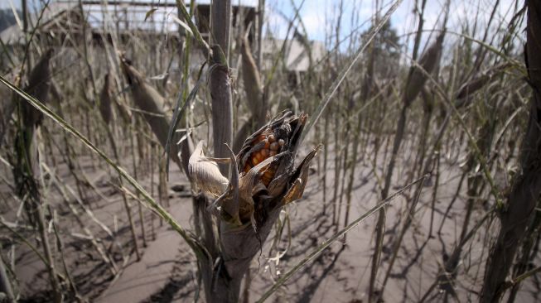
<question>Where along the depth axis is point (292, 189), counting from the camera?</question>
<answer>About 39.4 cm from the camera.</answer>
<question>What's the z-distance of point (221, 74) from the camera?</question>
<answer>Roughly 46.1 cm from the viewpoint.</answer>
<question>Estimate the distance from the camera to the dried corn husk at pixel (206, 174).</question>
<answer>Close to 38.4 cm.</answer>
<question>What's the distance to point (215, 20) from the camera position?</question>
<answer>Somewhere near 45.4 cm.</answer>
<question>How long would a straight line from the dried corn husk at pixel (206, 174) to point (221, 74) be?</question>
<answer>Somewhere around 14.5 cm.</answer>
